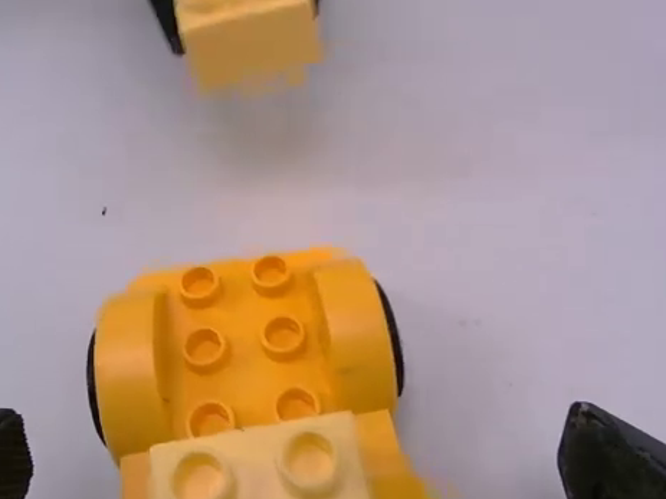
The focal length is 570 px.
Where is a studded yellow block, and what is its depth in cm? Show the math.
Location: (223, 345)
Endpoints: (94, 374), (385, 318)
Size in the image = √((385 - 94)² + (374 - 318)²) = 296 px
Actual size ≈ 5.5 cm
Distance = focal length · actual size / size in the image = 570 · 5.5 / 296 = 10.6 cm
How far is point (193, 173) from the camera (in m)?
0.180
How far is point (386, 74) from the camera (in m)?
0.210
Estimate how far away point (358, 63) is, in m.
0.214
